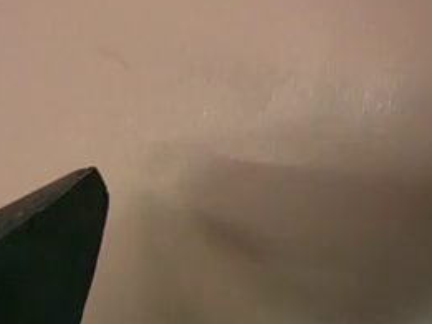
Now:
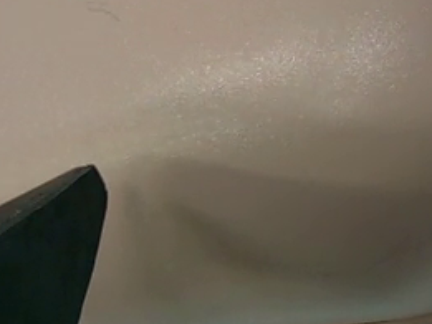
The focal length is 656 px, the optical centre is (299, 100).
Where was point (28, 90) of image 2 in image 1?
[37, 134]
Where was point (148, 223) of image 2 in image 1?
[155, 272]
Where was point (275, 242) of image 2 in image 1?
[278, 291]
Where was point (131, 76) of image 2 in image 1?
[137, 127]
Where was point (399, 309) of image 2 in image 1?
out of view
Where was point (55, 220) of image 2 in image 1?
on the gripper
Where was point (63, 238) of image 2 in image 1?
on the gripper
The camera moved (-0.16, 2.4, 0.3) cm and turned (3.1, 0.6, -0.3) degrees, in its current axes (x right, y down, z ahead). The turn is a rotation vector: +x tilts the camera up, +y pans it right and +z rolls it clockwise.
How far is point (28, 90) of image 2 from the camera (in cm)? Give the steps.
Match in image 1: (37, 134)
Lens distortion: small
Corrected for the turn = (37, 134) rotated by (-3.1, -0.6, 0.3) degrees = (28, 169)
Disparity in y = 169 - 90 = 79 px
Pixels from centre = 169 - 100 = 69 px
Depth = (focal length * move down - pixels from centre * move ahead) / disparity = (656 * 2.4 - 69 * 0.3) / 79 = (1574.4 - 20.7) / 79 = 1553.7 / 79 = 19.7 cm
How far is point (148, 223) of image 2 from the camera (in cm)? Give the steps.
Match in image 1: (155, 272)
Lens distortion: small
Corrected for the turn = (155, 272) rotated by (-3.1, -0.6, 0.3) degrees = (144, 310)
Disparity in y = 310 - 223 = 87 px
Pixels from centre = 310 - 100 = 210 px
Depth = (focal length * move down - pixels from centre * move ahead) / disparity = (656 * 2.4 - 210 * 0.3) / 87 = (1574.4 - 63) / 87 = 1511.4 / 87 = 17.4 cm
